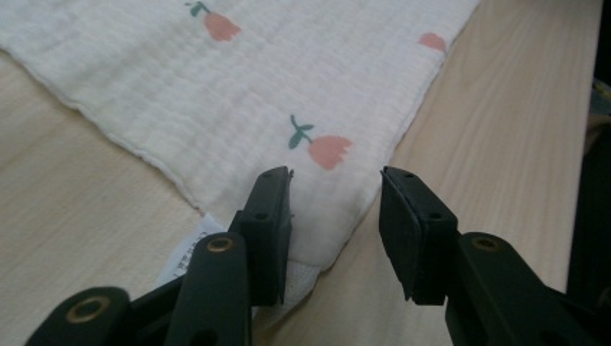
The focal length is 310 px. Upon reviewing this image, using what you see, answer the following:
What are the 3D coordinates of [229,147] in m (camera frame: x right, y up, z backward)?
(-0.027, 0.009, -0.115)

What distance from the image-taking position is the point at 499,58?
0.183 meters

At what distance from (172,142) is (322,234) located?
6.2 centimetres

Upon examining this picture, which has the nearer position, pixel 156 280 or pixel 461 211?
pixel 156 280

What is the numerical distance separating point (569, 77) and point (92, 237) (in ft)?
0.865

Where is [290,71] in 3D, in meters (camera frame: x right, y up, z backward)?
(-0.006, 0.045, -0.137)

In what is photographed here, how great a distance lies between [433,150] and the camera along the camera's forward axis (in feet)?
0.452

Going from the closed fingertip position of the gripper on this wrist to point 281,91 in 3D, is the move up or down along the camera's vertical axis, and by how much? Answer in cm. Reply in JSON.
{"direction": "up", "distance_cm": 4.1}

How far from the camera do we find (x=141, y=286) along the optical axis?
0.291 feet

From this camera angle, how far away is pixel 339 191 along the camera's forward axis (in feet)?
0.384

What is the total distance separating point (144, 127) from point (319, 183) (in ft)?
0.215

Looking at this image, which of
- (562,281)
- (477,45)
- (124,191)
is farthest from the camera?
(477,45)

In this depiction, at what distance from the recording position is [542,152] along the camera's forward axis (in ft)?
0.512

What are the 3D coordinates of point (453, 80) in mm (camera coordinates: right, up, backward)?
(79, 49, -163)

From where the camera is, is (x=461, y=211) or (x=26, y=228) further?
(x=461, y=211)

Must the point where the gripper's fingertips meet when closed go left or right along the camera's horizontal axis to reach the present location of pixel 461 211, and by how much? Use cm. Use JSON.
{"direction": "right", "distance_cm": 5.3}

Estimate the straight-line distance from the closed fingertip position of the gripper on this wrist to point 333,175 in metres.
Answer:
0.009

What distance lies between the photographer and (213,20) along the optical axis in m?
0.141

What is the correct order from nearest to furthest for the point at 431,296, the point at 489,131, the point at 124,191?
the point at 431,296 → the point at 124,191 → the point at 489,131

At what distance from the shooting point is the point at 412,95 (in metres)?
0.150

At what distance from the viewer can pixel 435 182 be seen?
0.428ft

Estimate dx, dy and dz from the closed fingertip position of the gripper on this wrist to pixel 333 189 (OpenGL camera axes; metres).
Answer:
(0.000, 0.000, -0.004)

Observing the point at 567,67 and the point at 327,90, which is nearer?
the point at 327,90

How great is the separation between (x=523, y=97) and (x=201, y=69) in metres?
0.171

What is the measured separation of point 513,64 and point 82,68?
22.1cm

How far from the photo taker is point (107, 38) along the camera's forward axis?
12.5cm

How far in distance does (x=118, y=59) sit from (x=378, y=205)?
0.116 meters
